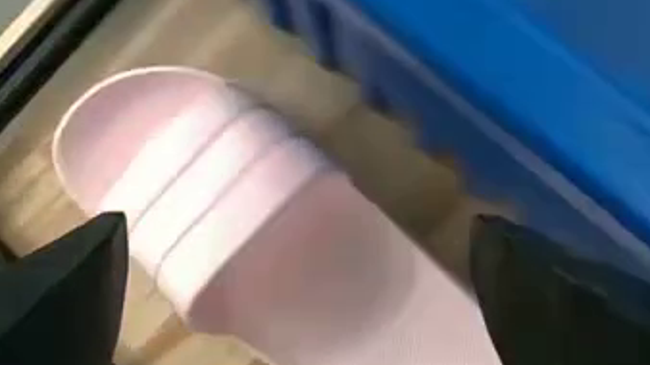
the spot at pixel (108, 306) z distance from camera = 9.2 cm
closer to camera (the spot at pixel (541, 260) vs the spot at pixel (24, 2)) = the spot at pixel (541, 260)
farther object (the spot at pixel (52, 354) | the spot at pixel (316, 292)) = the spot at pixel (316, 292)
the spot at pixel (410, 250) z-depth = 29.4 cm
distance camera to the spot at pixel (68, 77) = 32.5 cm
